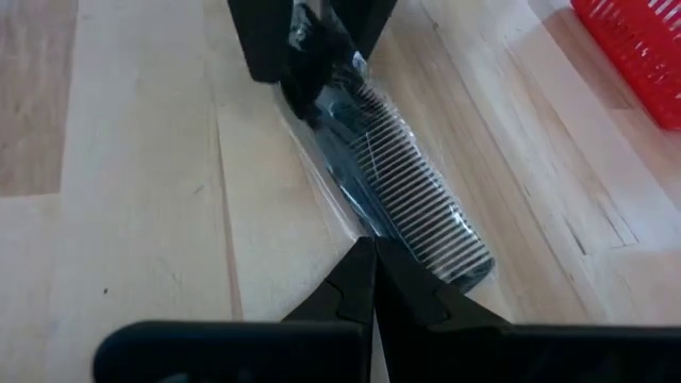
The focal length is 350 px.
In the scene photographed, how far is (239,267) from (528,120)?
0.144 metres

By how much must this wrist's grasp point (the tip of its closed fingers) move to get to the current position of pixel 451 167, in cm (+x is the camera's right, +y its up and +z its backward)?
(3.2, 2.8, -2.2)

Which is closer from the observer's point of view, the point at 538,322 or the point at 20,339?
the point at 20,339

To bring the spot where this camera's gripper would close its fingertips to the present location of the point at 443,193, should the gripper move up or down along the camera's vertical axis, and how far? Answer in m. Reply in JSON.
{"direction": "up", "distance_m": 0.018}

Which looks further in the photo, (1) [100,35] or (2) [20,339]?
(1) [100,35]

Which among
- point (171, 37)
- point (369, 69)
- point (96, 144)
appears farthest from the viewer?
point (369, 69)

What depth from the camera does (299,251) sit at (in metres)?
0.094

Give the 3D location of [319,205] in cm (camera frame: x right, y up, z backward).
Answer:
(-0.6, -0.4, -10.1)

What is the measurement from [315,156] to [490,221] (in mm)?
68

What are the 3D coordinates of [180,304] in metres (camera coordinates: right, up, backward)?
(-0.037, -0.026, -0.080)

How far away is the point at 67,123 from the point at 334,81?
78 millimetres

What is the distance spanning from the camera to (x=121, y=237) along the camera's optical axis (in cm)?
8.3

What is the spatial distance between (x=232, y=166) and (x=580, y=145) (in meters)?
0.159

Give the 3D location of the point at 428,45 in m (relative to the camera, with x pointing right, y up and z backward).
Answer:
(0.042, 0.070, -0.164)

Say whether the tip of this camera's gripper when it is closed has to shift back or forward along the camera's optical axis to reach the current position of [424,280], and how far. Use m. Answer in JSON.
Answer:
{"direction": "back", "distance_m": 0.035}

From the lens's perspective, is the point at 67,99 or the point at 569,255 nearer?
the point at 67,99

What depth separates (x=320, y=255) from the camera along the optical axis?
9.5cm

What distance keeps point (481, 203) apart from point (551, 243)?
3.1cm

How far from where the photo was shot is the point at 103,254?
0.080 meters

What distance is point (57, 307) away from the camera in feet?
0.242

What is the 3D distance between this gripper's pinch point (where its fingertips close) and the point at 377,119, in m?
0.042

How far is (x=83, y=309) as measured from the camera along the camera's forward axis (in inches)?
2.91

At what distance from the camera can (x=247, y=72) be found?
0.384ft

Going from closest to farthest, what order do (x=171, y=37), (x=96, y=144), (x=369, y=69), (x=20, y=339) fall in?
(x=20, y=339), (x=96, y=144), (x=171, y=37), (x=369, y=69)

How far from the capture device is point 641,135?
0.183m

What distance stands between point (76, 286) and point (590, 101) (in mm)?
232

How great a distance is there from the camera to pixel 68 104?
0.321 ft
